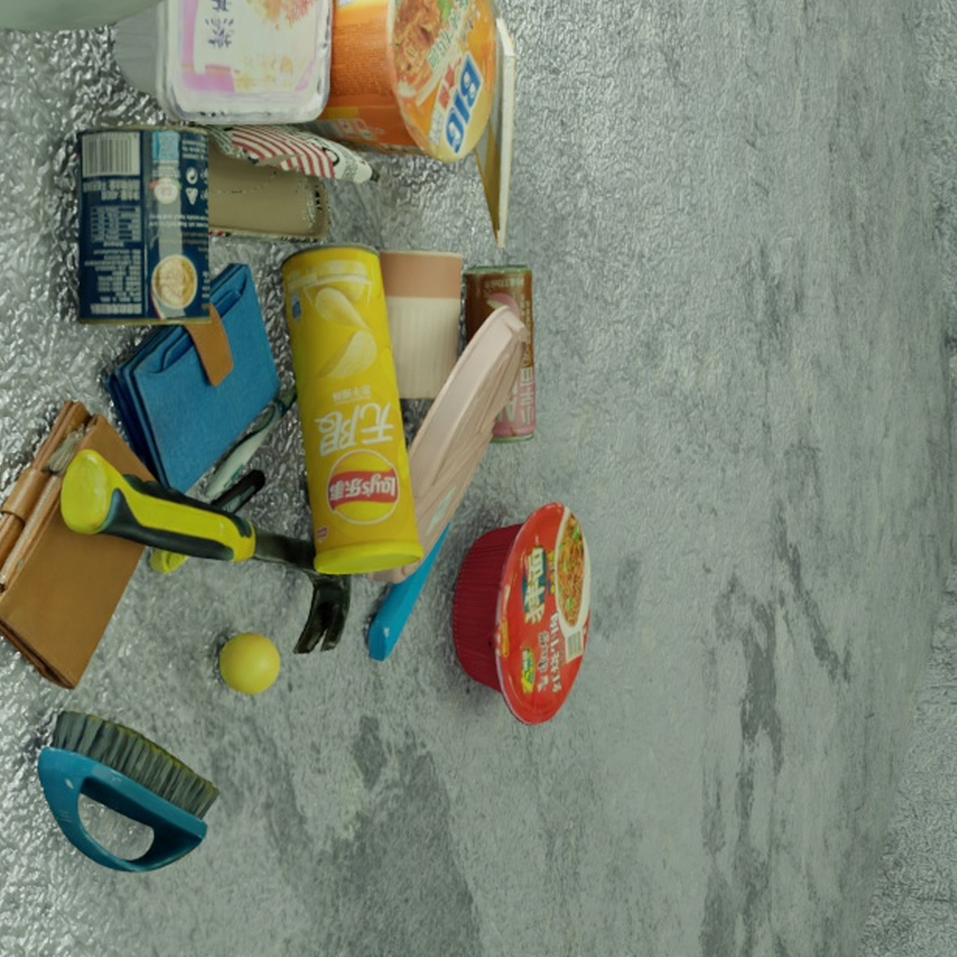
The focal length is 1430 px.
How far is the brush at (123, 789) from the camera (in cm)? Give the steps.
Edge pixels: (41, 749), (196, 847)
Physical size across the line of sight ≈ 10.7 cm
Apparent size = √((196 − 41)² + (847 − 749)²) = 183 px
Depth = focal length × physical size ÷ apparent size = 1430 × 10.7 ÷ 183 = 83.6 cm
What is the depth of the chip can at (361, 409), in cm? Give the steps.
Edge pixels: (332, 244), (372, 574)
Physical size across the line of sight ≈ 22.1 cm
Apparent size = √((372 − 332)² + (574 − 244)²) = 332 px
Depth = focal length × physical size ÷ apparent size = 1430 × 22.1 ÷ 332 = 95.2 cm
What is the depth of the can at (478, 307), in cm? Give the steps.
Edge pixels: (497, 266), (503, 442)
Physical size across the line of sight ≈ 14.9 cm
Apparent size = √((503 − 497)² + (442 − 266)²) = 176 px
Depth = focal length × physical size ÷ apparent size = 1430 × 14.9 ÷ 176 = 121.1 cm
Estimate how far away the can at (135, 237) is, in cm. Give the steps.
Edge pixels: (140, 127), (140, 323)
Physical size across the line of sight ≈ 11.1 cm
Apparent size = 323 − 127 = 196 px
Depth = focal length × physical size ÷ apparent size = 1430 × 11.1 ÷ 196 = 81.0 cm
